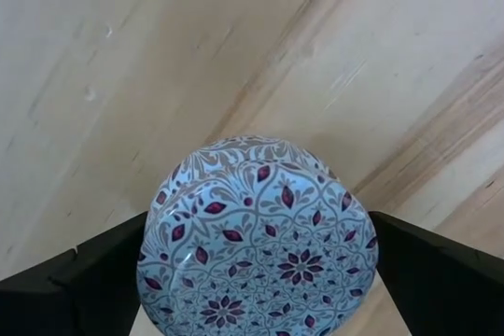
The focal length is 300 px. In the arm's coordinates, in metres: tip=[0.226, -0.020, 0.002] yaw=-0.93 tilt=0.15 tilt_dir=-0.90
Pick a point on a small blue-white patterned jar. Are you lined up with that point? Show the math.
Small blue-white patterned jar: pixel (257, 252)
Where the gripper would land: (264, 223)
Error right in the image ≈ -0.010 m
Error up in the image ≈ 0.014 m (measured parallel to the ground, though from here the point appears below the landing spot)
Image right, in the arm's axes = (cos(yaw), sin(yaw)) = (cos(-0.93), sin(-0.93)) = (0.598, -0.802)
Image up, in the arm's axes = (-sin(yaw), cos(yaw)) = (0.802, 0.598)
Move = error right * image right + error up * image up = -0.010 * (0.598, -0.802) + 0.014 * (0.802, 0.598) = (0.005, 0.016) m
New position = tip + move = (0.226, -0.020) + (0.005, 0.016) = (0.231, -0.004) m
Length of the move = sqrt(0.005^2 + 0.016^2) = 0.017 m
Lined up (within 0.02 m)? 0.017 < 0.02, so yes
